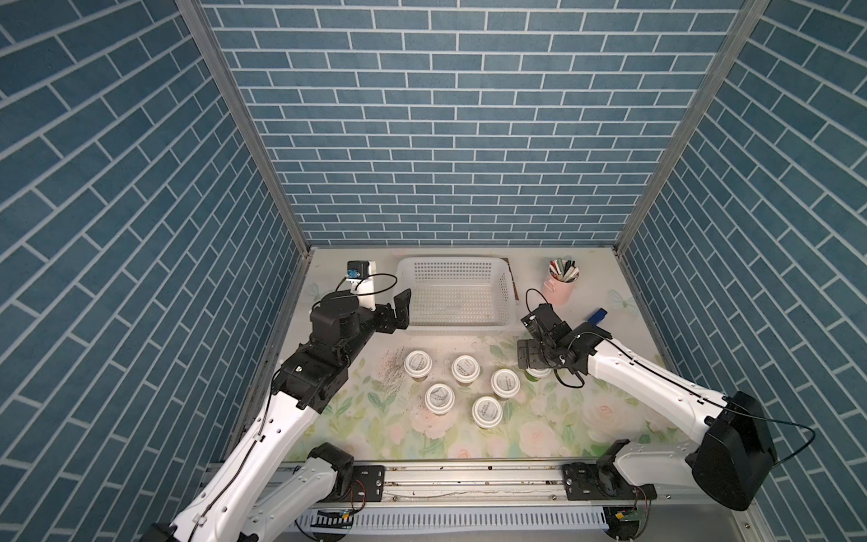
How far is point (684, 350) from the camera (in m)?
0.946
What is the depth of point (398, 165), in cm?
101.4
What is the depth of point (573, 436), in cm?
82.4
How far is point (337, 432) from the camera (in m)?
0.826
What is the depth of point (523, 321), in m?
0.685
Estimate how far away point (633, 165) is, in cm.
101.7
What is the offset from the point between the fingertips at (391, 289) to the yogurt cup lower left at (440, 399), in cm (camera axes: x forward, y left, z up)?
11.0, -10.0, -27.3
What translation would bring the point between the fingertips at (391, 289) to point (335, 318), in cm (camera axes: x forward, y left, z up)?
-22.6, 4.0, -3.3
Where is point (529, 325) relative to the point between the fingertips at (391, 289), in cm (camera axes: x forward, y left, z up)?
-3.3, -28.6, -7.2
